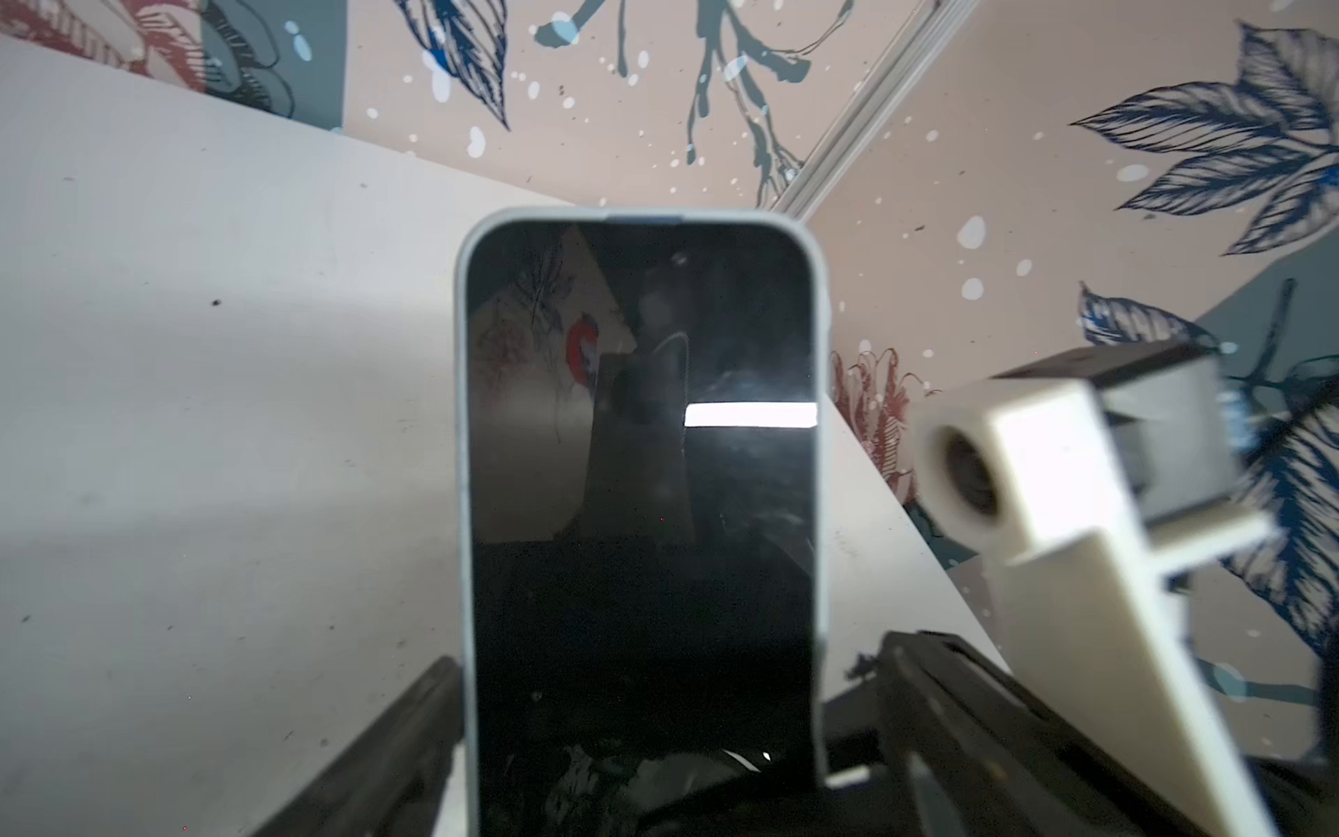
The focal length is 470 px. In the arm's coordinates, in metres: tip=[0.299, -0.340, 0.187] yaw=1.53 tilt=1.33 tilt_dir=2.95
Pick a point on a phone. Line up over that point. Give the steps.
Phone: pixel (644, 326)
Spot straight below the gripper: (663, 680)
Offset right in the picture ≈ -0.030 m
Offset up in the picture ≈ 0.043 m
Picture right, in the arm's axes = (cos(yaw), sin(yaw)) = (cos(1.53), sin(1.53)) = (0.041, 0.999)
Picture up, in the arm's axes = (-sin(yaw), cos(yaw)) = (-0.999, 0.041)
Move = offset right × picture right + offset up × picture up = -0.030 × (0.041, 0.999) + 0.043 × (-0.999, 0.041) = (-0.044, -0.028) m
Goal = tip + move = (0.299, -0.340) + (-0.044, -0.028) = (0.255, -0.368) m
Length of the move = √((-0.044)² + (-0.028)²) = 0.052 m
Lined up before the move (within 0.02 m)? 0.052 ≥ 0.02, so no
